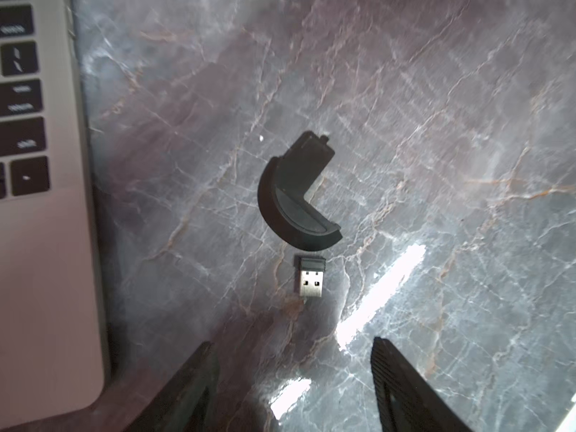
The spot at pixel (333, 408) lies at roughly 127 millimeters from the camera.
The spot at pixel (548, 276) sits 140 millimeters from the camera.
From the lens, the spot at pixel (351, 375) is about 129 millimeters away.
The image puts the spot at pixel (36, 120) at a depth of 121 millimeters.
